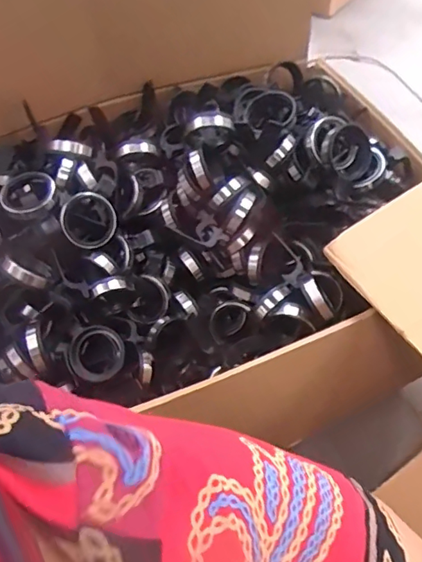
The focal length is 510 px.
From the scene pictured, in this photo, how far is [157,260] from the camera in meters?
0.73

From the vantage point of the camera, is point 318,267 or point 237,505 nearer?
point 237,505

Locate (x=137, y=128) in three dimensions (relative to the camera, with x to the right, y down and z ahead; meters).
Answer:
(-0.109, -0.222, 0.744)

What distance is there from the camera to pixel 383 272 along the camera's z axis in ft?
1.99

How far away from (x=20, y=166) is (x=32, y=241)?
0.13m

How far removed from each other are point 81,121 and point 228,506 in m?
0.72

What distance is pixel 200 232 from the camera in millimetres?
699

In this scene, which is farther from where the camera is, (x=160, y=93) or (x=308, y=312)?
(x=160, y=93)

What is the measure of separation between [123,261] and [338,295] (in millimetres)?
305

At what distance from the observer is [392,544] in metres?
0.24

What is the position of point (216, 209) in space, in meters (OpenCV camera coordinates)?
(0.007, -0.095, 0.684)

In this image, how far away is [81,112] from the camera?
2.601 feet

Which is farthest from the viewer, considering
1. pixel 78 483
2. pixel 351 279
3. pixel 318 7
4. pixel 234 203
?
pixel 318 7

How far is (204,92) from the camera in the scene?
0.73 meters

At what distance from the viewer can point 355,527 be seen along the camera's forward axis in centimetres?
22.9

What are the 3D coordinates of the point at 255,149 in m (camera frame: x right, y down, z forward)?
(0.060, -0.178, 0.699)

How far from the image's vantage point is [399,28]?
1567 millimetres

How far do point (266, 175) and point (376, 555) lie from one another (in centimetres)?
57.8

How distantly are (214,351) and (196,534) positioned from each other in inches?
21.78

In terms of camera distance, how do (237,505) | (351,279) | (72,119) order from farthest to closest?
(72,119)
(351,279)
(237,505)

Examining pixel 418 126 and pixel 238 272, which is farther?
pixel 418 126

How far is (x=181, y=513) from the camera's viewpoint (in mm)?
169

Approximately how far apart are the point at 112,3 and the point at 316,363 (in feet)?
3.89
